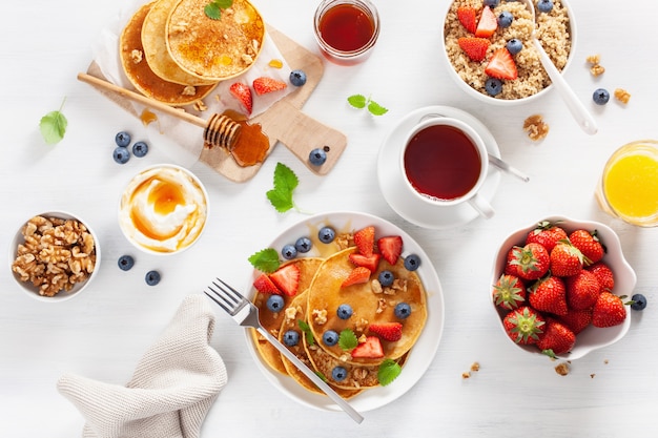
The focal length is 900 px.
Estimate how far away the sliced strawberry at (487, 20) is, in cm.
94.8
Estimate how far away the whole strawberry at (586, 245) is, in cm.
92.0
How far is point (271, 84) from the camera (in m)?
0.985
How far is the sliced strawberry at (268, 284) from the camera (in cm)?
96.3
